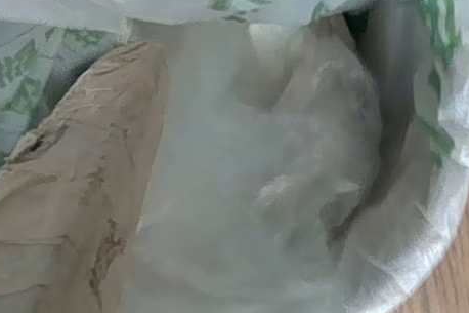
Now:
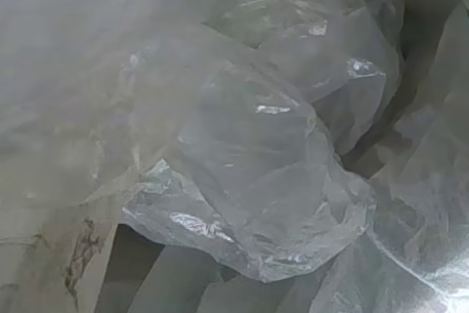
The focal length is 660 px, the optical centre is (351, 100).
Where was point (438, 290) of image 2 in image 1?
[395, 276]
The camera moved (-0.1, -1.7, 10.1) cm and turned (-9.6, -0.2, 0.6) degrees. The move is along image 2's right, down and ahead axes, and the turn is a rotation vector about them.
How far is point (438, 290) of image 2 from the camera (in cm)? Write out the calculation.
In image 1: (395, 276)
Lens distortion: small
With the camera's turn undone = (395, 276) rotated by (9.6, 0.2, -0.6) degrees = (397, 161)
Shift in y = 161 - 290 = -129 px
Pixels from centre = 161 - 100 = 61 px
Depth = (focal length * move down - pixels from centre * move ahead) / shift = (660 * (-1.7) - 61 * 10.1) / (-129) = (-1122 - 616.1) / (-129) = -1738.1 / (-129) = 13.5 cm
